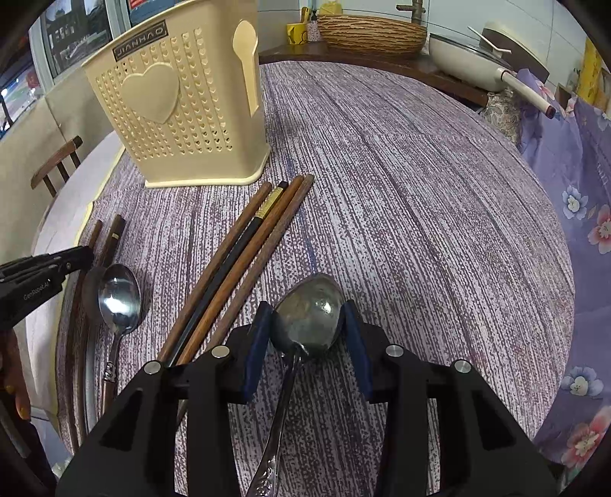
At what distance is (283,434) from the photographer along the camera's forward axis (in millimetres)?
91

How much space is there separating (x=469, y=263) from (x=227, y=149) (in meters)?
0.20

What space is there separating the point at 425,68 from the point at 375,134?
55.4cm

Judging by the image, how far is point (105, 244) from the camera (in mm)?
157

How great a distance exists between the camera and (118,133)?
0.468 ft

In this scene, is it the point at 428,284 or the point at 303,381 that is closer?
the point at 303,381

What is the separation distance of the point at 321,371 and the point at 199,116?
181 millimetres

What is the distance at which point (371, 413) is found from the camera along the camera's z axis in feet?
0.31

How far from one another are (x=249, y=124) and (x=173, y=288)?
0.426ft

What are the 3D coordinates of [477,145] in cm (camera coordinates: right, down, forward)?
(22.8, -13.5, 22.9)

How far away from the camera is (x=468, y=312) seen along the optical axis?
0.12 metres

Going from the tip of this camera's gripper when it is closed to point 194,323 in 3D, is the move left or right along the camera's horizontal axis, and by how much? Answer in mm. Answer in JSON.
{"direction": "left", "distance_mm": 66}

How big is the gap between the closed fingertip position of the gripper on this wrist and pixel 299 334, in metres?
0.02

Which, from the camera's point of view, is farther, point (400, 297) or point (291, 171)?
point (291, 171)

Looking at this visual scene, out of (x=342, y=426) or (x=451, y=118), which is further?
(x=451, y=118)

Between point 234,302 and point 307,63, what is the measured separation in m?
0.56

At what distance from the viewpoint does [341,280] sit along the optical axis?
139 mm

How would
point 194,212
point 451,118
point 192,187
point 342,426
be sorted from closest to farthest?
point 342,426, point 194,212, point 192,187, point 451,118

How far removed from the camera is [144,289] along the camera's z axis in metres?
0.14

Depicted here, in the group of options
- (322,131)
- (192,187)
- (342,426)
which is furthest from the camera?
(322,131)

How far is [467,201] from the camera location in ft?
0.56

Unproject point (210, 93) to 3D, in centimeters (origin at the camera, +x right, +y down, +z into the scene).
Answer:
(-6.2, -9.9, 12.0)

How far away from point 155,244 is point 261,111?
14.0 centimetres

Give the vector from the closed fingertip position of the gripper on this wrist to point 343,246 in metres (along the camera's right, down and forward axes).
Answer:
(0.023, -0.037, 0.023)

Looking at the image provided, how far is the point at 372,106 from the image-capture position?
27.5 cm

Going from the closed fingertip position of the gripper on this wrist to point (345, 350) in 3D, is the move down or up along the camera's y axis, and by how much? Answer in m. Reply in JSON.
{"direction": "down", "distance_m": 0.019}

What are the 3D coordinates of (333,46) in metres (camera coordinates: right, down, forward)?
(0.090, -0.653, 0.553)
